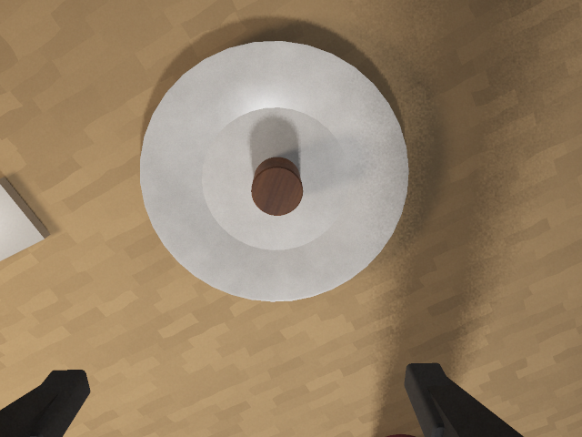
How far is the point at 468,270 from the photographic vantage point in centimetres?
37.1

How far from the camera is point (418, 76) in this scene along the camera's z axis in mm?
302

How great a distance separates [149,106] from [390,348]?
34.0 cm

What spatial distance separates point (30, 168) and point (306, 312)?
28.7 centimetres

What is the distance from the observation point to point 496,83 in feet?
1.005

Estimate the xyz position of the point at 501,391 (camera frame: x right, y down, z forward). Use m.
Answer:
(0.247, 0.203, 0.433)

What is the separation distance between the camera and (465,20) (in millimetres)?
288

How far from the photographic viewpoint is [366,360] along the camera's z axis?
409 mm

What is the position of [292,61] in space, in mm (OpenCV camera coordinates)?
(1, -120, 281)

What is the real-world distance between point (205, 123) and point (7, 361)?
1.111 feet

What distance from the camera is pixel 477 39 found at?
29.4 cm

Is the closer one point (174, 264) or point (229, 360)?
point (174, 264)

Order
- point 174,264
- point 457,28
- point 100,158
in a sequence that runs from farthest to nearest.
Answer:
1. point 174,264
2. point 100,158
3. point 457,28

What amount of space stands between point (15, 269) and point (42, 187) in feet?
0.303

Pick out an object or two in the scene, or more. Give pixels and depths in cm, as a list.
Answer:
- cylinder (276, 187): 29.1 cm
- plate (253, 127): 30.9 cm

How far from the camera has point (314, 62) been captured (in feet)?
0.922

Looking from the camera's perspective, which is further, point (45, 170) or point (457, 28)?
point (45, 170)

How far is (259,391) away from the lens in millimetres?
420
